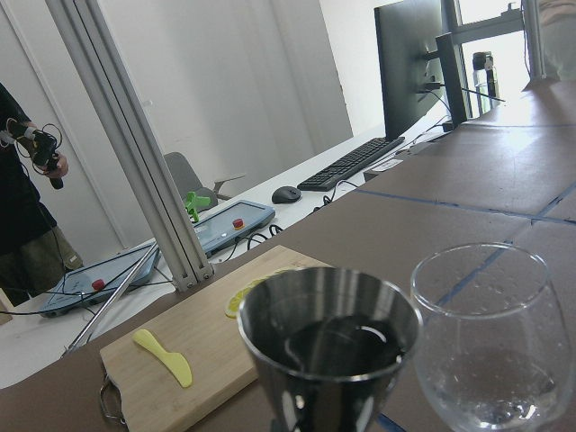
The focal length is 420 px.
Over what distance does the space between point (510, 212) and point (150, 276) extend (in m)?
0.844

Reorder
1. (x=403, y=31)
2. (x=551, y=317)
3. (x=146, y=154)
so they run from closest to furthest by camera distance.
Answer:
(x=551, y=317) → (x=146, y=154) → (x=403, y=31)

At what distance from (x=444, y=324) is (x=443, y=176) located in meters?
0.705

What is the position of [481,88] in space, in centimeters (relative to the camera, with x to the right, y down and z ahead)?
(60.8, -40.8, 131.5)

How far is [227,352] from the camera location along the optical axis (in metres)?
0.511

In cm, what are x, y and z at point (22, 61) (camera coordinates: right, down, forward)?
(-136.5, -80.4, 213.3)

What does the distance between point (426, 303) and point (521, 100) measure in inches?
46.32

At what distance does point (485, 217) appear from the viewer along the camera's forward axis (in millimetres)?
649

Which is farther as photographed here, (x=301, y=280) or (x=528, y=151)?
(x=528, y=151)

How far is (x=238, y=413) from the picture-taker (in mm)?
438

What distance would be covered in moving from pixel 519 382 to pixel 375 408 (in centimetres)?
8.0

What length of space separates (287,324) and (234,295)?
0.427m

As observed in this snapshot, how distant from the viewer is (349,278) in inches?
8.16

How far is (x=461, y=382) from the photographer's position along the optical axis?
204 millimetres

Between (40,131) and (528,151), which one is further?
(40,131)

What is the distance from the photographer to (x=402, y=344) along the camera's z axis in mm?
185

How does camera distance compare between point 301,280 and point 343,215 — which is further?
point 343,215

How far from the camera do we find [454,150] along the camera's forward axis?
3.144 feet

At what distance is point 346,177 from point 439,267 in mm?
1104

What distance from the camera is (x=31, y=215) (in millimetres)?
1461

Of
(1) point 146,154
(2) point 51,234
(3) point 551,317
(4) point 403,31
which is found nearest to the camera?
(3) point 551,317

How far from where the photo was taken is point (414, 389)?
0.399m

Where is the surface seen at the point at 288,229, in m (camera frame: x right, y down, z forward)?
(0.000, 0.023, 0.839)
